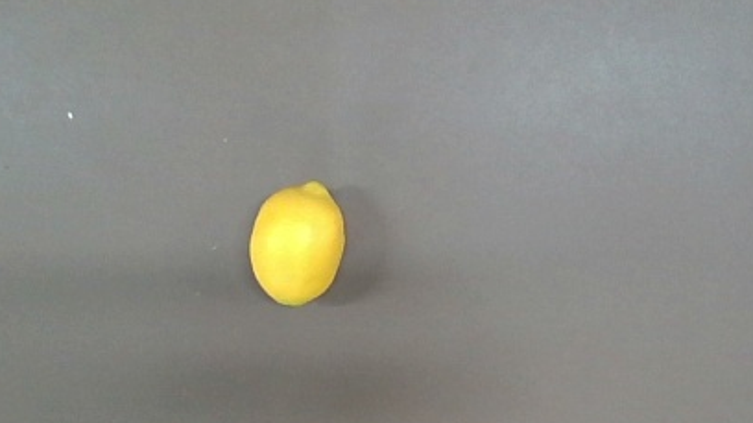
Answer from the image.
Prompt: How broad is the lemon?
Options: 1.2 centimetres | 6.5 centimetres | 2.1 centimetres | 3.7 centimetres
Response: 6.5 centimetres

